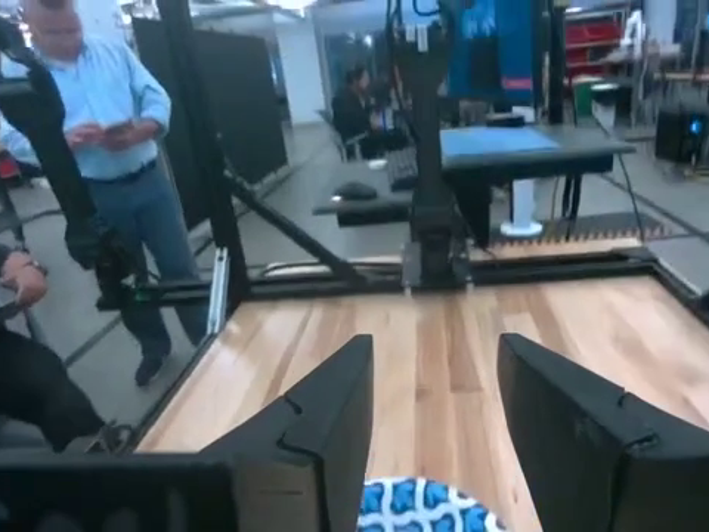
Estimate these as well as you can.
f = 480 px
Along the optical axis, pixel x=498, y=48 is offset behind pixel x=371, y=368 by 0.96 metres.
Ranking pixel x=560, y=429 and pixel x=662, y=74 by depth, the farther comes out as pixel x=662, y=74.
The camera sees pixel x=333, y=74 at a depth of 4.78 metres.
